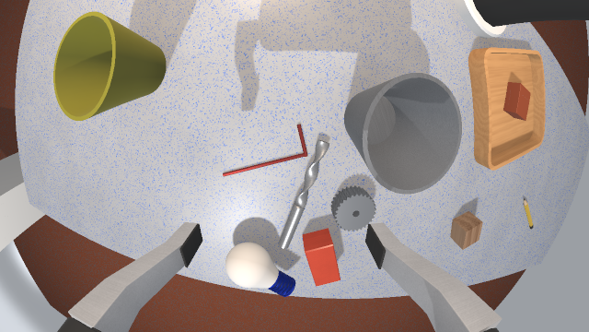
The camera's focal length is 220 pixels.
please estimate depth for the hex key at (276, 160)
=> About 20cm from the camera.
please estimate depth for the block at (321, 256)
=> About 21cm from the camera.
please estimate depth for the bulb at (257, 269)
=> About 19cm from the camera.
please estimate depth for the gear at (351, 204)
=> About 20cm from the camera.
